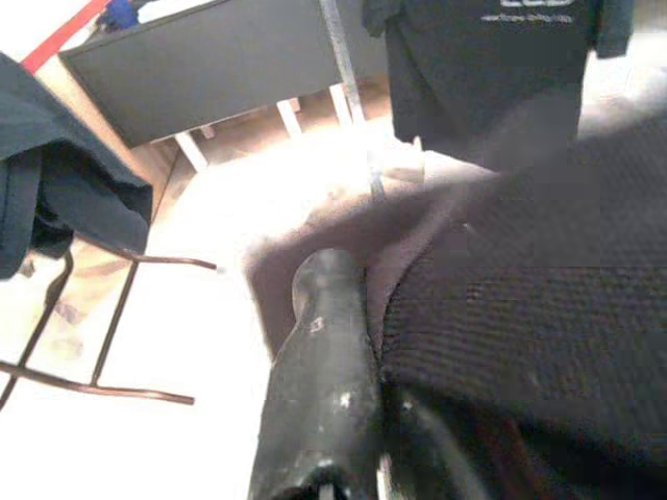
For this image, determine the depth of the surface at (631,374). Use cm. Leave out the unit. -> 6.6
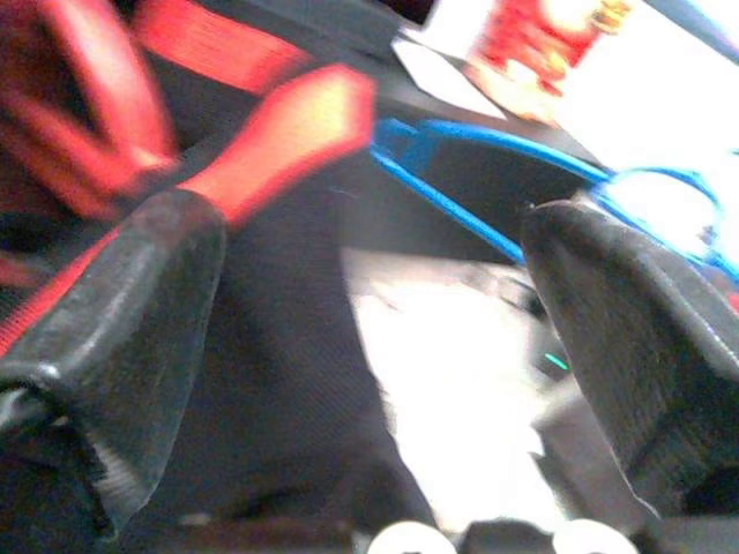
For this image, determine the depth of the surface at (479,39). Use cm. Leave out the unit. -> 101.1
